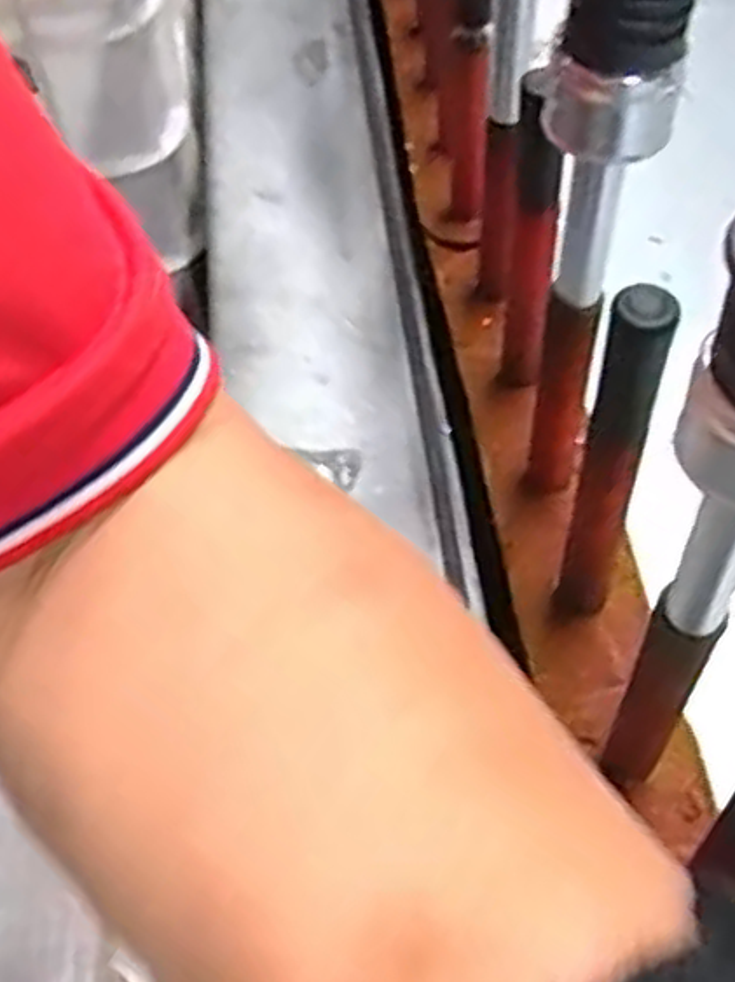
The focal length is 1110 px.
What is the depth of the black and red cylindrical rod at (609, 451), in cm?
32.5
